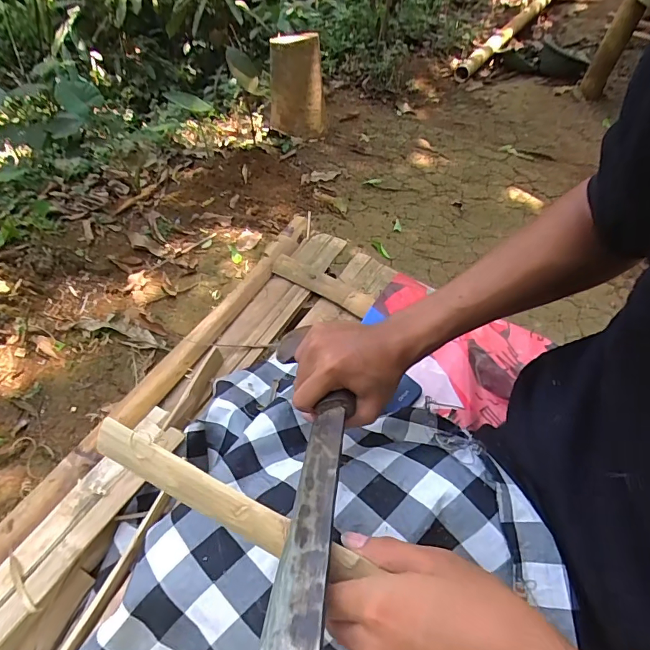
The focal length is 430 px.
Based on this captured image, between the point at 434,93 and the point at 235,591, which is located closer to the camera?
the point at 235,591

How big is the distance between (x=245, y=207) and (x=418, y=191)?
627mm

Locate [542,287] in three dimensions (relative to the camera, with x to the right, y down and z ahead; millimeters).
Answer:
(200, -34, 396)

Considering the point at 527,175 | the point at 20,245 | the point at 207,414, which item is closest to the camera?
the point at 207,414

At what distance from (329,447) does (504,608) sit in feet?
0.476

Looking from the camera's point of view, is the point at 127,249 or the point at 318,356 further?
the point at 127,249

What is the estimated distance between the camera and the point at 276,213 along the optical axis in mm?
1464

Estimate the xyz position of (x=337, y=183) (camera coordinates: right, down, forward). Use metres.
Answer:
(0.047, -0.519, 1.581)

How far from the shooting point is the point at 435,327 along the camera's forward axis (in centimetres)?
39.0

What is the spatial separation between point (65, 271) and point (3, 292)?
15.5cm

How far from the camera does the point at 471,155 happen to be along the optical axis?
1.717m

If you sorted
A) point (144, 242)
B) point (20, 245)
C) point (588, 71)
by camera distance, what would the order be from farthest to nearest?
point (588, 71) > point (144, 242) > point (20, 245)

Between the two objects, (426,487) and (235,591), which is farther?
(426,487)

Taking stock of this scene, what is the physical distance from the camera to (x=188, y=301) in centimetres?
120.8

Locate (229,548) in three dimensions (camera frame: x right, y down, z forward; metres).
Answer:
(-0.074, 0.173, 0.333)

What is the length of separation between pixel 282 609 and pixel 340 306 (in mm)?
433

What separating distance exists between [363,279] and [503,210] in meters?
1.064

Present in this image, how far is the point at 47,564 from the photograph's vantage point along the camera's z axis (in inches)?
14.83

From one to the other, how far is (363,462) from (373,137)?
64.52 inches

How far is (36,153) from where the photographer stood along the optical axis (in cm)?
167.6

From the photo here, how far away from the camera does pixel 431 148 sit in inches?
68.11

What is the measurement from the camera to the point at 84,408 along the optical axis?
1.003 metres

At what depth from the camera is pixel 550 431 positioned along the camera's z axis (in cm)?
36.8
